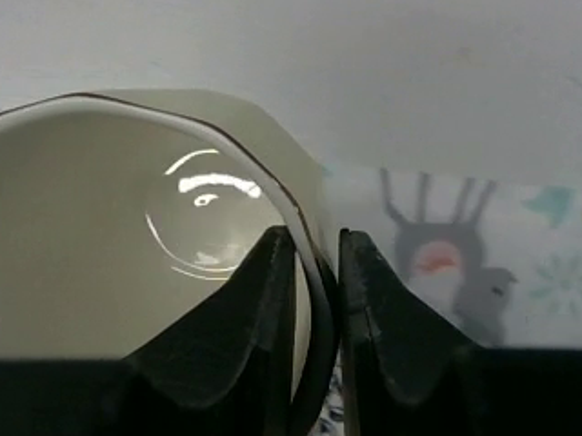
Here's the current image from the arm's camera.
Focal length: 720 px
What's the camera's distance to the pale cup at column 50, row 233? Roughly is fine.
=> 172 mm
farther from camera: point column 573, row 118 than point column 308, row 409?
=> Yes
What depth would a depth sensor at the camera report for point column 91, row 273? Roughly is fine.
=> 192 mm
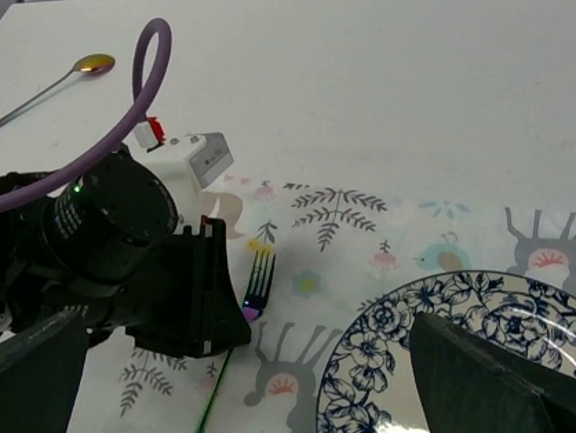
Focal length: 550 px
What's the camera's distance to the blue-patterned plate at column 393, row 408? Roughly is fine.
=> 386 mm
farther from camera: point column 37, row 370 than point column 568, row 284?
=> No
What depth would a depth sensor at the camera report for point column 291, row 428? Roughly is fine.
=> 401 mm
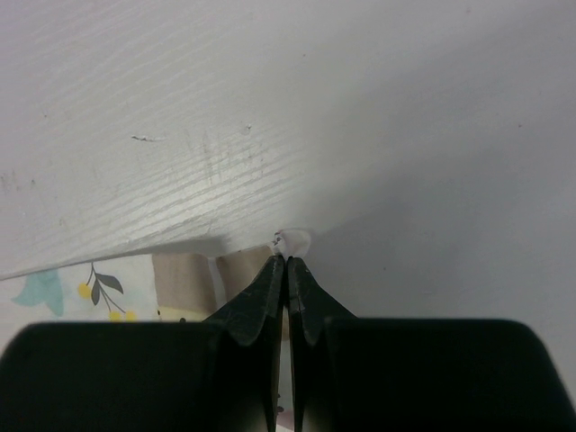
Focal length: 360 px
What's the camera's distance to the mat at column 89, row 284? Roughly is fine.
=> 159 mm
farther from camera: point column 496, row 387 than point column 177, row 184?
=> No
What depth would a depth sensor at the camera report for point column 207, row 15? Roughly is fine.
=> 140 mm
